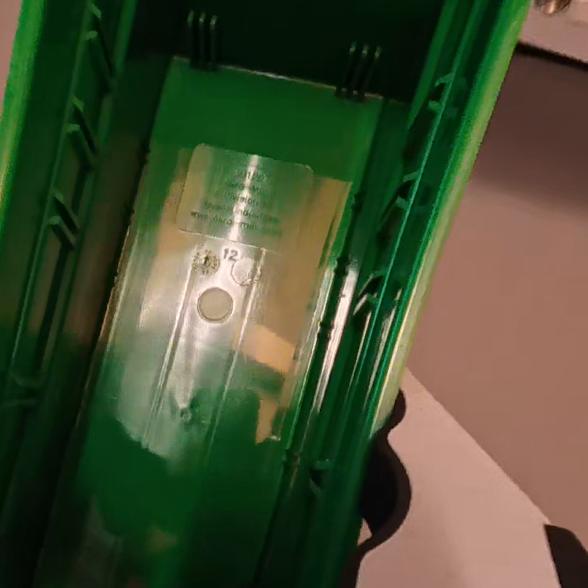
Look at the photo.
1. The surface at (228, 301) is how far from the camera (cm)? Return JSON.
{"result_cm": 20.6}
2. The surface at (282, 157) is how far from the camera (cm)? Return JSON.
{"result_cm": 22.2}
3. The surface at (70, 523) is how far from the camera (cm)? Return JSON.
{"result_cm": 18.4}
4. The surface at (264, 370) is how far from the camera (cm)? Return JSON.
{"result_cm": 20.2}
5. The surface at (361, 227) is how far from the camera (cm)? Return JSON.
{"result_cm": 21.3}
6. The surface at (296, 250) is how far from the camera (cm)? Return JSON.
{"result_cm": 21.3}
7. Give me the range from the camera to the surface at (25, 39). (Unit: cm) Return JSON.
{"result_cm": 12.9}
